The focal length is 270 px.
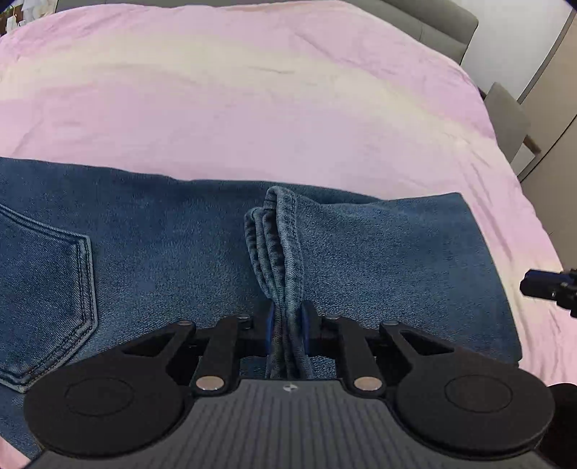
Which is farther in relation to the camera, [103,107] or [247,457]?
[103,107]

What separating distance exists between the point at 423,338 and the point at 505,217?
0.531 m

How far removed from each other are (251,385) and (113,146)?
275mm

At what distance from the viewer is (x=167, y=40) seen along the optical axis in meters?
0.372

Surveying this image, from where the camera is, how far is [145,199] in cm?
19.3

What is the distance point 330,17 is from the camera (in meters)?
0.595

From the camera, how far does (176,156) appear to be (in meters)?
0.241

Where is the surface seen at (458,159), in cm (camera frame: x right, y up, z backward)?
(34.5, 17.2, -45.9)

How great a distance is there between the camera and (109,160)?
0.689ft

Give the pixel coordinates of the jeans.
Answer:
[281,259]

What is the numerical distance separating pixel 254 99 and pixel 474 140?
57.8cm

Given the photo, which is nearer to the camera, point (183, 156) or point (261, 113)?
point (183, 156)

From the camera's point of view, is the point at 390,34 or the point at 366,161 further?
the point at 390,34

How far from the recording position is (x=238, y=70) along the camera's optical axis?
1.210ft

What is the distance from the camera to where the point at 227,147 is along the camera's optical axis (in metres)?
0.270

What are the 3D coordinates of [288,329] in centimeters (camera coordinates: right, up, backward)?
(-0.3, -4.7, -13.6)

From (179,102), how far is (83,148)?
0.449 ft

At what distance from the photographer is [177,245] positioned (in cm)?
18.4
